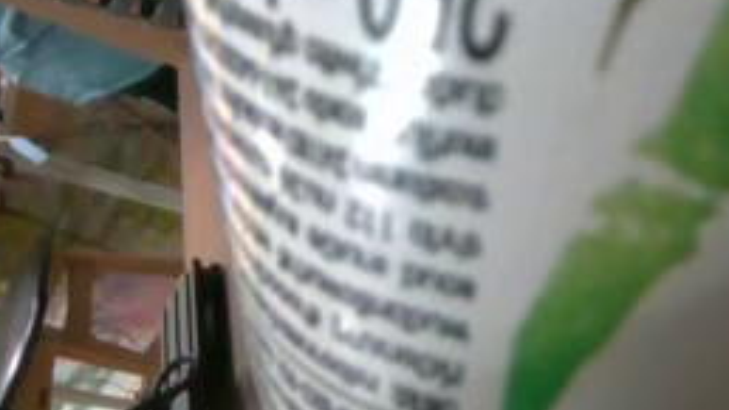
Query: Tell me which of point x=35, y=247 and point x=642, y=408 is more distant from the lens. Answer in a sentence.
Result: That would be point x=35, y=247.
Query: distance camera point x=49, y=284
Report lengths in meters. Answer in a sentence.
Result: Its depth is about 1.87 meters.
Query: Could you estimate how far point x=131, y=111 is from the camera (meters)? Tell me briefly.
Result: 2.42 meters.
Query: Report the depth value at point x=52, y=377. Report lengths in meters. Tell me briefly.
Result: Maybe 1.82 meters.
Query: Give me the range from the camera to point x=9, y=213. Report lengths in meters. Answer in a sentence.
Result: It's 2.23 meters away.
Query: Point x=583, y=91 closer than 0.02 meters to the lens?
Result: no
